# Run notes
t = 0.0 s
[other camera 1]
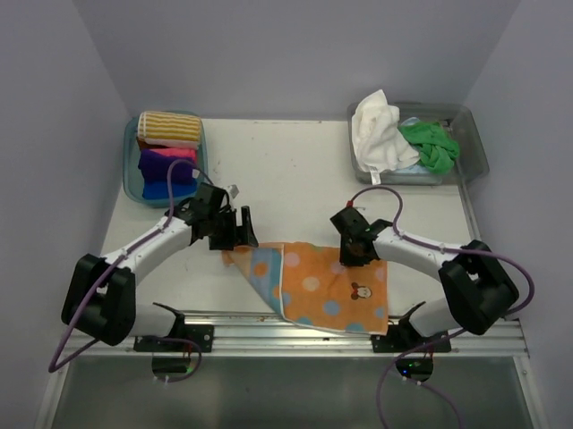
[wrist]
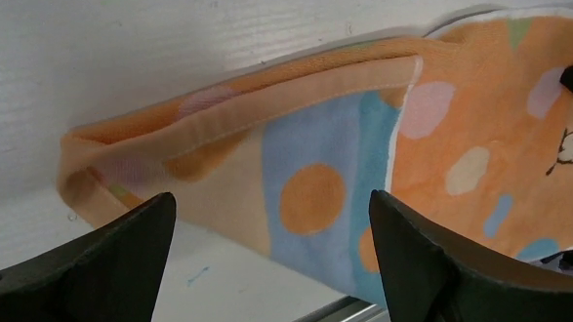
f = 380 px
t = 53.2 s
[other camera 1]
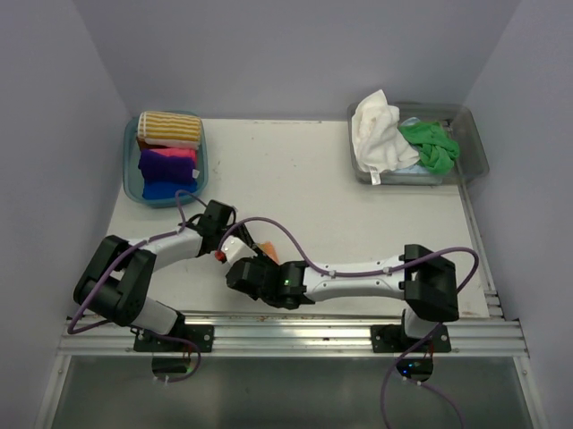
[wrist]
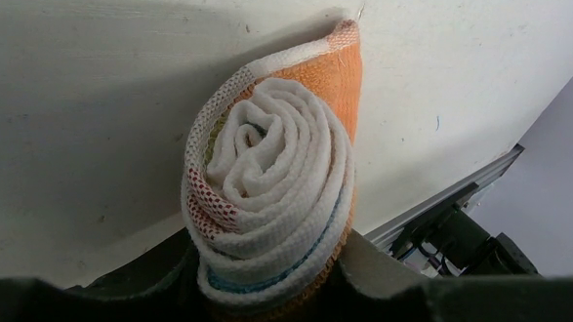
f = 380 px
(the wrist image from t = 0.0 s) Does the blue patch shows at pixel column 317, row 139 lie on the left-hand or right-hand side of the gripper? right
